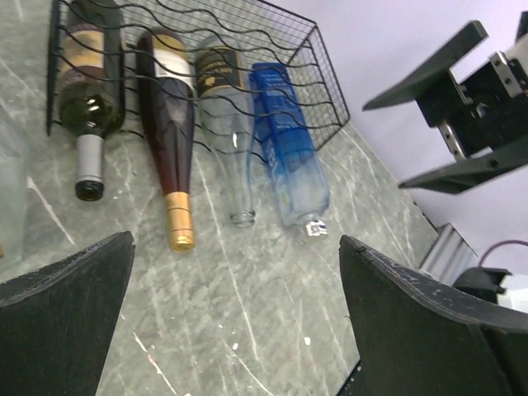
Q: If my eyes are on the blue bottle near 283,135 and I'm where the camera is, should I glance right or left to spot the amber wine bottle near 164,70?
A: left
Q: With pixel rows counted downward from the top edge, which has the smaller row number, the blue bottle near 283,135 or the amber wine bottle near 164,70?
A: the amber wine bottle
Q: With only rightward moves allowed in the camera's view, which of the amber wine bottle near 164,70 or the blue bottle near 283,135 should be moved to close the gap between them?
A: the amber wine bottle
